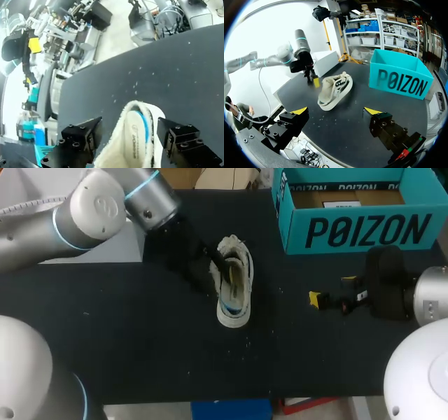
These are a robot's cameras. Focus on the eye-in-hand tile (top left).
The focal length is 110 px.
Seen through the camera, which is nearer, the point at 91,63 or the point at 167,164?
the point at 167,164

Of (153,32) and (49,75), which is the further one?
(49,75)

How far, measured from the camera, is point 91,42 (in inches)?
72.91

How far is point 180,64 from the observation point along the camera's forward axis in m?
0.178

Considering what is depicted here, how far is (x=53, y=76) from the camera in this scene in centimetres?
114.9

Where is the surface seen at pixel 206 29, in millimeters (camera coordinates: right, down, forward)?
(195, -117, 142)

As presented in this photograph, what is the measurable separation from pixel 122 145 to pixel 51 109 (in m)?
1.183

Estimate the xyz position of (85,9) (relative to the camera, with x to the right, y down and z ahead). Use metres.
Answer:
(-0.608, -1.494, 1.800)

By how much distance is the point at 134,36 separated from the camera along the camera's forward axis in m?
0.923

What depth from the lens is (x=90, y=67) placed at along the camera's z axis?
0.421 metres

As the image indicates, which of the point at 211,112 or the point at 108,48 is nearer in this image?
the point at 211,112

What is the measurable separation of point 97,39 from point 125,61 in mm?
1898

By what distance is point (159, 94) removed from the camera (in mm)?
196

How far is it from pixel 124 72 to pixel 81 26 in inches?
87.84

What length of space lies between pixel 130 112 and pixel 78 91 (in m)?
0.317

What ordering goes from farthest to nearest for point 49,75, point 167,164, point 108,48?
1. point 108,48
2. point 49,75
3. point 167,164

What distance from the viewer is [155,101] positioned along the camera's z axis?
0.199 m

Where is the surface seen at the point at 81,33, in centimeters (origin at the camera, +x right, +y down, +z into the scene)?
(-61.2, -94.7, 185.3)

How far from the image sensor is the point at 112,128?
25.8 centimetres

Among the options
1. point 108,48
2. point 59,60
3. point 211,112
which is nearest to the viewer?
point 211,112

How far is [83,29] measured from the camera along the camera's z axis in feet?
6.237

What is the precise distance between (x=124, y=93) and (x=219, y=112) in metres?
0.210

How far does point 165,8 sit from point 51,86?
1.377 metres
